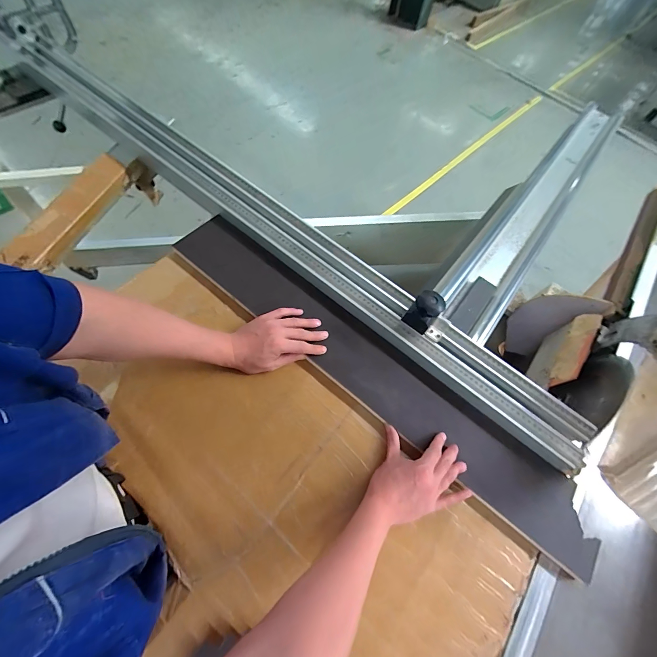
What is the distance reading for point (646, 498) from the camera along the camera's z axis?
1.325ft

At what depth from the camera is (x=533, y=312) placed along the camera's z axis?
0.89 meters

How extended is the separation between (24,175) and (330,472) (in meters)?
0.93

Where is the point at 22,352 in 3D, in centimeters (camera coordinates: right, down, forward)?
(-23.6, 1.9, 24.5)

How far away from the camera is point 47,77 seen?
2.826 feet

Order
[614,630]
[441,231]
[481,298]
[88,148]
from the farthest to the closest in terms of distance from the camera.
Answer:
[441,231] > [88,148] > [481,298] > [614,630]

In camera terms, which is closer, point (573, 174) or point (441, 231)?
point (573, 174)

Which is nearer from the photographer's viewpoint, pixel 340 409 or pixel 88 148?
pixel 340 409

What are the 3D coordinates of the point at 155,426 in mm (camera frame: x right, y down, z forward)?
(-274, 156, 504)

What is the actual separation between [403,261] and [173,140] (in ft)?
3.98

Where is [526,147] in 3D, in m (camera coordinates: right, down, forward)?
(1.426, -1.304, 2.283)

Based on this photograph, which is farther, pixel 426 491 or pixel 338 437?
pixel 338 437

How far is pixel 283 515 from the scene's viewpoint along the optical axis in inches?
18.60

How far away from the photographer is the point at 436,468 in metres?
0.47

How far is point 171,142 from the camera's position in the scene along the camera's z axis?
2.497 ft

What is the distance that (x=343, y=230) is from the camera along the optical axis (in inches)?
57.18

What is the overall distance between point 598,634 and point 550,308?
0.68 meters

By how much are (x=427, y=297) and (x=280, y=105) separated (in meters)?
2.49

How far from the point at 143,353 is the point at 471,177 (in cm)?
278.1

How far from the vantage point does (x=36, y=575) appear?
17.2 centimetres

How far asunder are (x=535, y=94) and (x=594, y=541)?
2655mm

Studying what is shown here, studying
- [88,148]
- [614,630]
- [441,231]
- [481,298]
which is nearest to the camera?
[614,630]

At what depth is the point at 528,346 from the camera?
946 millimetres
